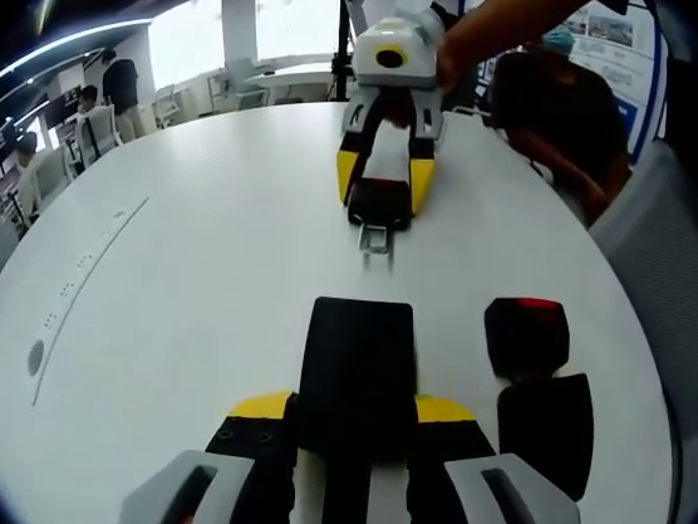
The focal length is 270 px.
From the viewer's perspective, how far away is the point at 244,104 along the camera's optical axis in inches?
71.91

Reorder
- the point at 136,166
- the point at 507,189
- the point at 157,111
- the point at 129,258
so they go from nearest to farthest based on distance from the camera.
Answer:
the point at 129,258, the point at 507,189, the point at 136,166, the point at 157,111

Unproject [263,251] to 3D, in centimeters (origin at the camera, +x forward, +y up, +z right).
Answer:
(19.6, 0.8, -6.6)

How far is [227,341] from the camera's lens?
0.468 ft

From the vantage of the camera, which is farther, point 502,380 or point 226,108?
point 226,108

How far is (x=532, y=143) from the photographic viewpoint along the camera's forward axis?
1.205 ft

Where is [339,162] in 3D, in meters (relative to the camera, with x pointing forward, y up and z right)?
(0.228, 0.089, -0.008)

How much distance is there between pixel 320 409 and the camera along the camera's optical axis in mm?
90

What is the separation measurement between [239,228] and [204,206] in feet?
0.22

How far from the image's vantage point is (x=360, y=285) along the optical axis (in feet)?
0.57

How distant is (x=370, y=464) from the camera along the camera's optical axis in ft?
0.32

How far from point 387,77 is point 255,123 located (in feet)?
1.15

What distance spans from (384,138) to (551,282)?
0.992ft

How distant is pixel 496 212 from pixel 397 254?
130 millimetres

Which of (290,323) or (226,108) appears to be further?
(226,108)

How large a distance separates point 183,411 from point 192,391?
0.045 ft

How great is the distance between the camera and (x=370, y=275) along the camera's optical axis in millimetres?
179

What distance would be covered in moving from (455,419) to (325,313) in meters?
0.07

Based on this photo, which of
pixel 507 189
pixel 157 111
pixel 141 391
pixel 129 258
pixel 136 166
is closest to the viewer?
pixel 141 391

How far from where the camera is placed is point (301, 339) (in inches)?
5.73

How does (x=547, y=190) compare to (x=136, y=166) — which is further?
(x=136, y=166)

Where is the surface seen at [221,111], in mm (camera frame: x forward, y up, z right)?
(3583, 2555, -2135)

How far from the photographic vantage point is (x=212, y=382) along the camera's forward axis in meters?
0.12
